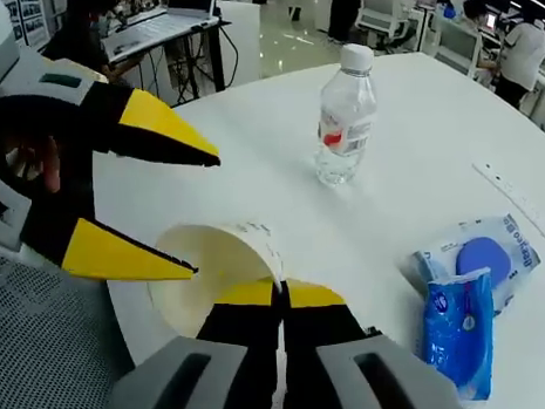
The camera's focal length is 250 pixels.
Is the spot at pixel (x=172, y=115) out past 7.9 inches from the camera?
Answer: No.
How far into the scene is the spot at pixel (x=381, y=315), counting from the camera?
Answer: 21.3 centimeters.
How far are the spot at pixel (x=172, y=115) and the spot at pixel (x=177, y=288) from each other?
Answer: 9.0 centimeters.
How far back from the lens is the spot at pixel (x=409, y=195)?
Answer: 30.6 centimeters.
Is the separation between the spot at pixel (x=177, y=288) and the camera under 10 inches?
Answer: Yes.
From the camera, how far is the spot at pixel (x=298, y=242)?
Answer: 27.0 centimeters.
